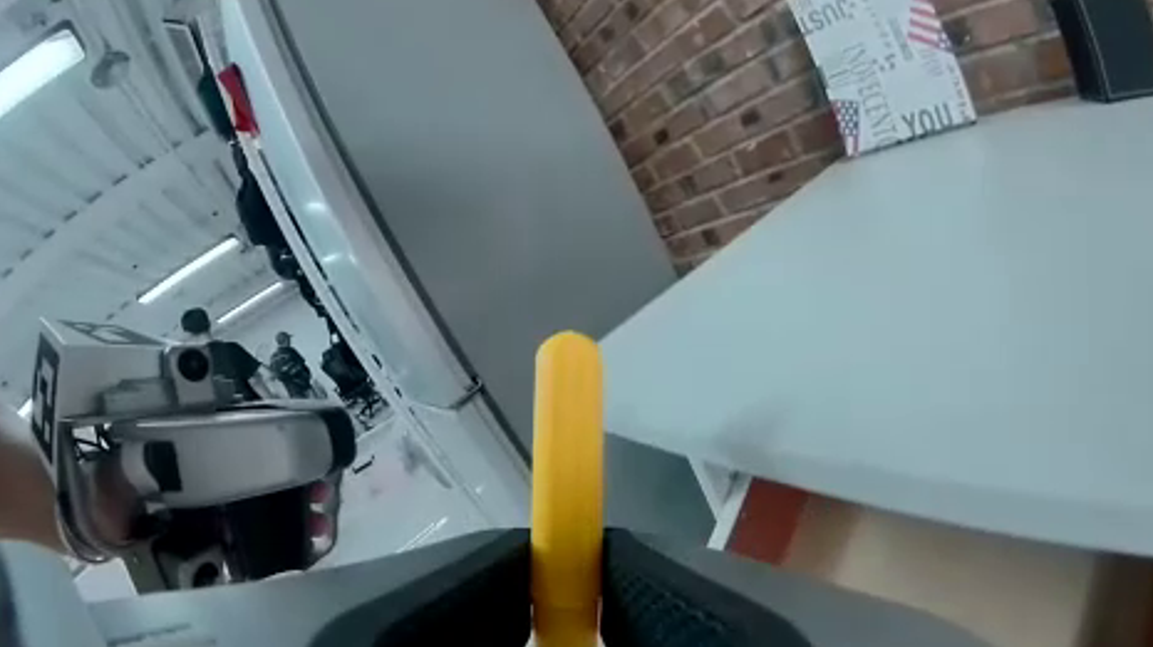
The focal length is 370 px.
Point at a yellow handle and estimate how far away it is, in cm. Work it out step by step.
Position in the image: (569, 432)
Endpoints: (531, 515), (601, 515)
Apparent size = 601 - 531 = 70 px
Physical size ~ 2.0 cm
Distance = focal length * physical size / apparent size = 370 * 2.0 / 70 = 10.6 cm
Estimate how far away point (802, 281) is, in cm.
19.8
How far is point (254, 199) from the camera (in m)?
0.791
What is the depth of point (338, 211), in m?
0.421
